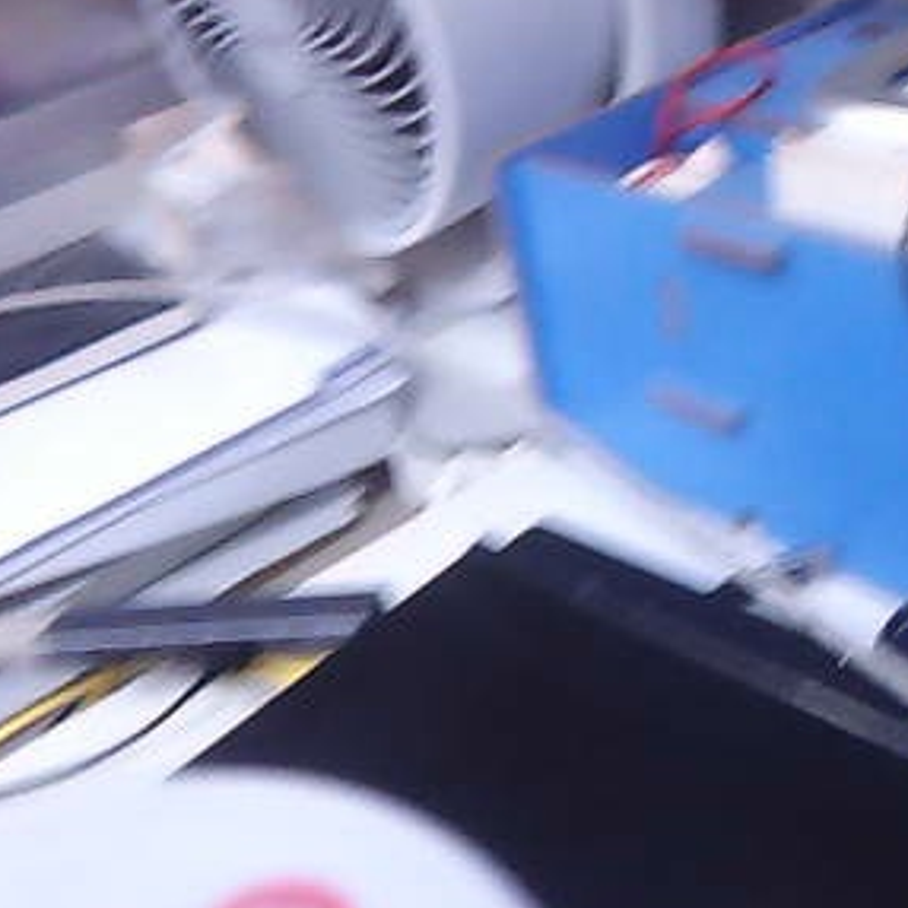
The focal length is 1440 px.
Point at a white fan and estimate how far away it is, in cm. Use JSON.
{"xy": [398, 20], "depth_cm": 56.0}
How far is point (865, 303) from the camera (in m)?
0.393
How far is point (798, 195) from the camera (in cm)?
41.9
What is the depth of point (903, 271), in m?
0.378
